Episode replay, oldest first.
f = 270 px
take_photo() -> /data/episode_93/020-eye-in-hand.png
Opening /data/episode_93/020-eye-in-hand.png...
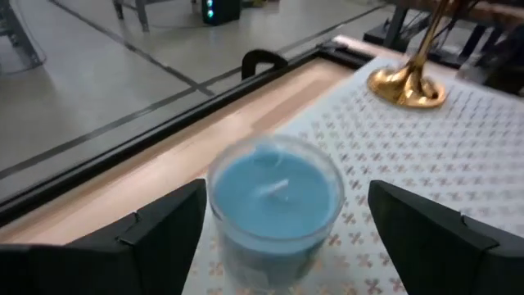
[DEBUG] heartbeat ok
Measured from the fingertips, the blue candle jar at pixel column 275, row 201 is 0.4 inches away.
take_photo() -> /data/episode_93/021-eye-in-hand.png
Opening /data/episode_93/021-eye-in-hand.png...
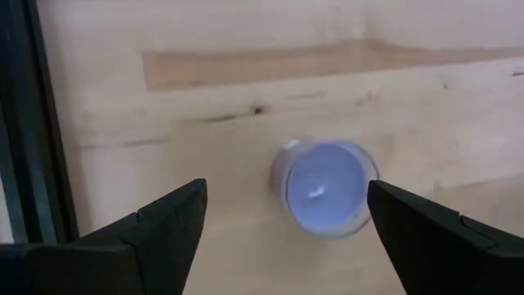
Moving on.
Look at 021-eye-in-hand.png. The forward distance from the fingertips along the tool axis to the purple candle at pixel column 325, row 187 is 2.3 inches.
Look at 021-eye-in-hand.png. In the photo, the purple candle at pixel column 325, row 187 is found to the right of the gripper.
